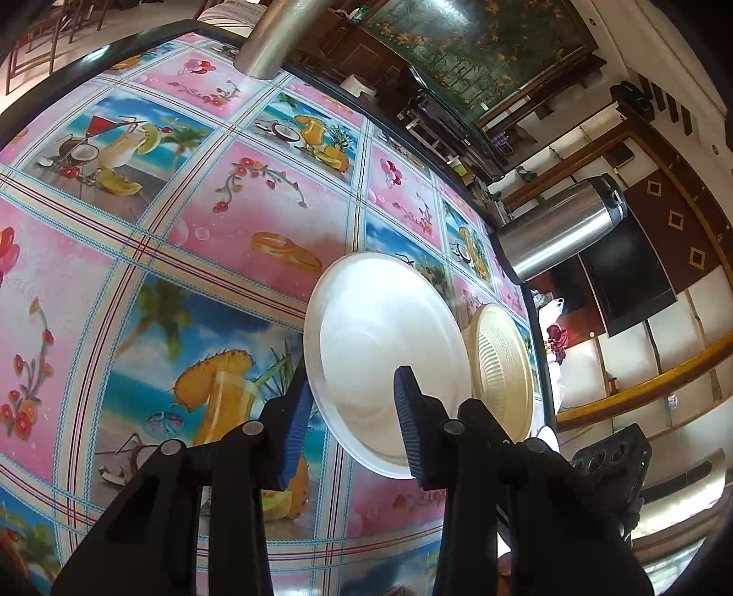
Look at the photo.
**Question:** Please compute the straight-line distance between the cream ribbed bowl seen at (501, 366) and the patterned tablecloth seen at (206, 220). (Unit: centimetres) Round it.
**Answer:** 32

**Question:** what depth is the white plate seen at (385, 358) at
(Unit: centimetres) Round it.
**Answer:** 18

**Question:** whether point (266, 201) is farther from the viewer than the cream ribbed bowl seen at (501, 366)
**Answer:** No

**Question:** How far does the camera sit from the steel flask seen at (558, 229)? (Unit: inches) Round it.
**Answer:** 16

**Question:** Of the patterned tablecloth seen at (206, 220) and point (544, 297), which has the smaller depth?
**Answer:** patterned tablecloth seen at (206, 220)

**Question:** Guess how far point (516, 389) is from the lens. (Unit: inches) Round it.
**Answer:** 10

